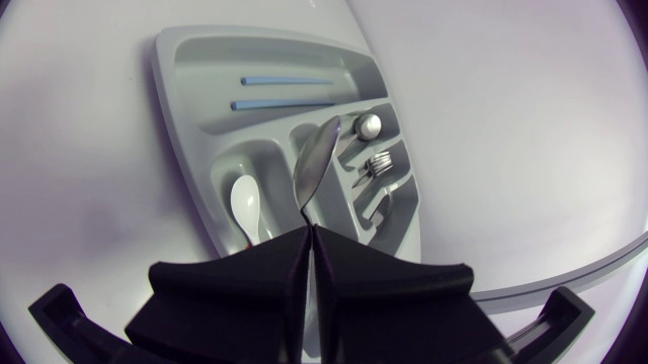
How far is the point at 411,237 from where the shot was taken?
1.701 ft

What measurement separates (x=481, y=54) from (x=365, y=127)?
0.435 metres

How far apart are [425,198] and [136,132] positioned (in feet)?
2.385

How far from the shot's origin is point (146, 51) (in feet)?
0.389

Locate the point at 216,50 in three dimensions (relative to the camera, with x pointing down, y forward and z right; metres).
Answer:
(-0.092, 0.147, -0.075)

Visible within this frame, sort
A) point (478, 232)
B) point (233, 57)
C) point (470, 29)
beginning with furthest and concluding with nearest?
1. point (478, 232)
2. point (470, 29)
3. point (233, 57)

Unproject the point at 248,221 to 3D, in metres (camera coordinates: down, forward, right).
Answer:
(0.040, 0.170, -0.051)

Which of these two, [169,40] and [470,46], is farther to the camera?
[470,46]

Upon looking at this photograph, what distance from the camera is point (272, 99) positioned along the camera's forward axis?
22.0 cm

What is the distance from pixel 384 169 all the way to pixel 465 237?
0.503m

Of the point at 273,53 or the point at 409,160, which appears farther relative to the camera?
the point at 409,160

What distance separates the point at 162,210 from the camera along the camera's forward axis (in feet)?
0.394

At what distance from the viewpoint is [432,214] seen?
0.665 m

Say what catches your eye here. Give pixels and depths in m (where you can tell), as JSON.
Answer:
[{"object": "white spoon", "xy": [246, 206], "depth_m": 0.171}, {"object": "grey drawer organizer", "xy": [262, 56], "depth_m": 0.196}, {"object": "metal spoon", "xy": [316, 161]}, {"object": "fork", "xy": [377, 165], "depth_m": 0.365}]

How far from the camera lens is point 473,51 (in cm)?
43.5

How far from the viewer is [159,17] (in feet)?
0.412

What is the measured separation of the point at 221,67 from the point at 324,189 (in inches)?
5.68

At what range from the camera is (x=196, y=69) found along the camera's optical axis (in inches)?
5.96
